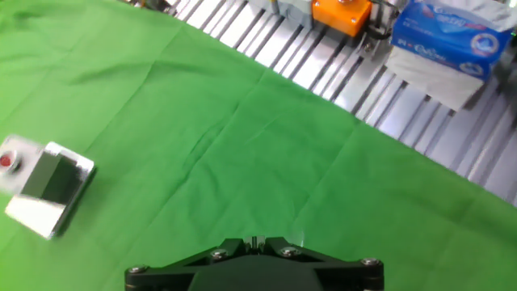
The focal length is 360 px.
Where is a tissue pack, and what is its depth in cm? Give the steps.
Pixel: (446, 37)
Endpoints: (400, 17), (499, 56)
Size in the image = sqrt((499 - 400)^2 + (56 - 17)^2) = 106 px
Real size: about 13.4 cm
Distance = focal length * real size / size in the image = 360 * 13.4 / 106 = 45.5 cm
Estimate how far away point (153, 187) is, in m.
0.58
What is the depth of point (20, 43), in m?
0.73
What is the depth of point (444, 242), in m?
0.48
